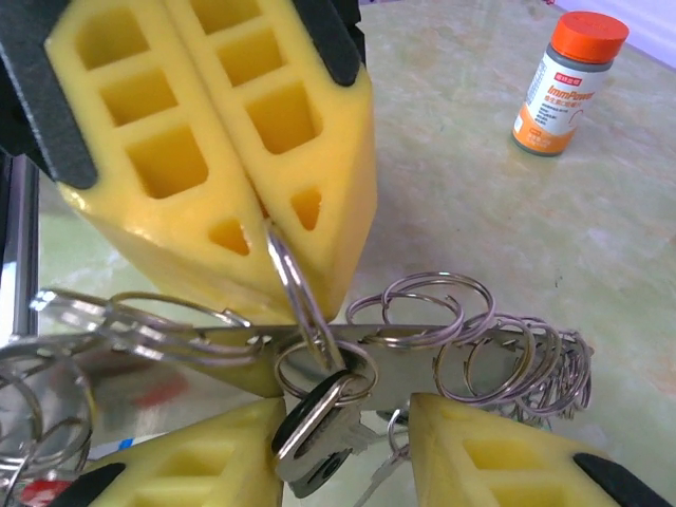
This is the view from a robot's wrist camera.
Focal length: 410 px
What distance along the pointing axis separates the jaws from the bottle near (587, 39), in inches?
10.8 in.
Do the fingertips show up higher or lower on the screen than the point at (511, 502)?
Higher.
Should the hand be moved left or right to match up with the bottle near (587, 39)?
Right.
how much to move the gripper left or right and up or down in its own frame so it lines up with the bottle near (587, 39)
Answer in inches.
Right: 7.2 in, up: 3.6 in.
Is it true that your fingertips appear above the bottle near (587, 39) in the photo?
No.
